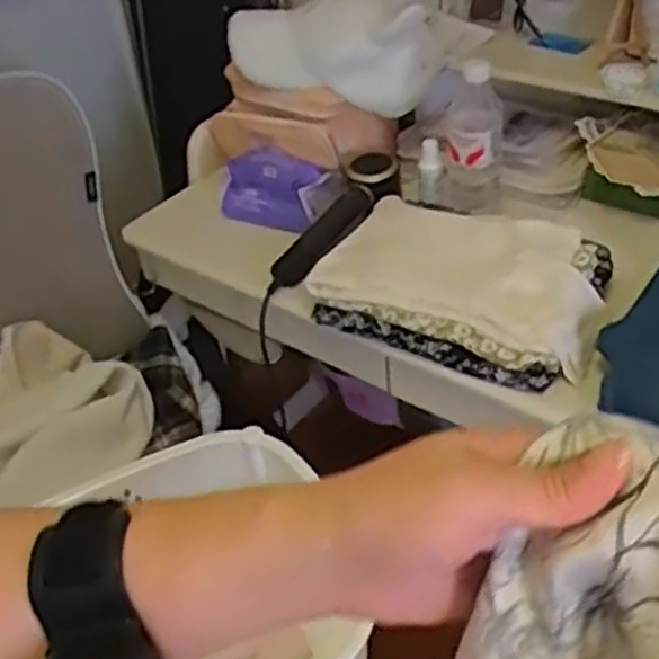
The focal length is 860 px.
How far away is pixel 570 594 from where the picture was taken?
0.27 meters

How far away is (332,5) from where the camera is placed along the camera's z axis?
44.29 inches

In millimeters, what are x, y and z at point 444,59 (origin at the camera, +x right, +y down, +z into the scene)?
(161, -378, 1197)

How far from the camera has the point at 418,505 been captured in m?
0.27

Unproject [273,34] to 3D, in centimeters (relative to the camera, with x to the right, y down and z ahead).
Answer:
(-7.7, -40.1, 116.2)

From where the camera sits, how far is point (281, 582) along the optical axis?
291 millimetres

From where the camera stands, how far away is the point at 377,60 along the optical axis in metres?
1.13

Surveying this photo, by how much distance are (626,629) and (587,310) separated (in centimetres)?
68.7

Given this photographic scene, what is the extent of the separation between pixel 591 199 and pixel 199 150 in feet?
1.86

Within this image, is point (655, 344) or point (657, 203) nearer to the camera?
point (655, 344)

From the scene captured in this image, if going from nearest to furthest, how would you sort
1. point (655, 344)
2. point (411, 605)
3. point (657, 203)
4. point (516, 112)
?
point (411, 605) < point (655, 344) < point (657, 203) < point (516, 112)

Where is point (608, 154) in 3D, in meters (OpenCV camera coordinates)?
(0.351, -0.220, 1.076)

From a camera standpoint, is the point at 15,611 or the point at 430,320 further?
the point at 430,320

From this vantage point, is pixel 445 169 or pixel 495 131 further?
pixel 445 169

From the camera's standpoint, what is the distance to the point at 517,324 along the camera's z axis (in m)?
0.90

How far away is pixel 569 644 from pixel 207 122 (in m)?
1.06

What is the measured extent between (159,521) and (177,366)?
0.90m

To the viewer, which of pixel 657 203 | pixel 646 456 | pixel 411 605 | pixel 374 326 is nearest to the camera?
pixel 646 456

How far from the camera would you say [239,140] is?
1258 millimetres

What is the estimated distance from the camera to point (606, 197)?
1.09 meters

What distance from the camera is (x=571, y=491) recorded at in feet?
0.86

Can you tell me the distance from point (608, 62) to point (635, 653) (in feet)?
3.28

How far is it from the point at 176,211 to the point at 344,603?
1.00 meters
